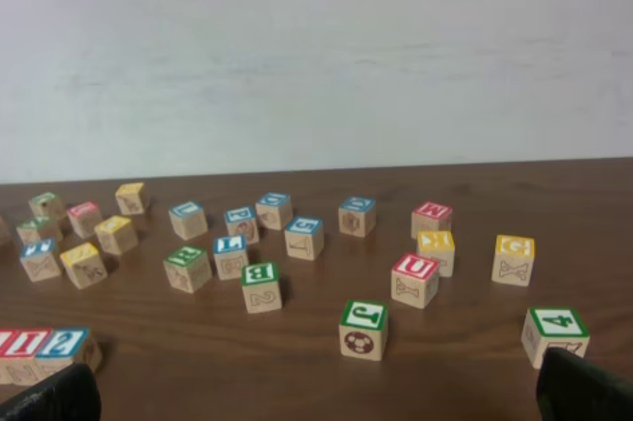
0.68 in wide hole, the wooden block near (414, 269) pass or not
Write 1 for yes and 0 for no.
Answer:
0
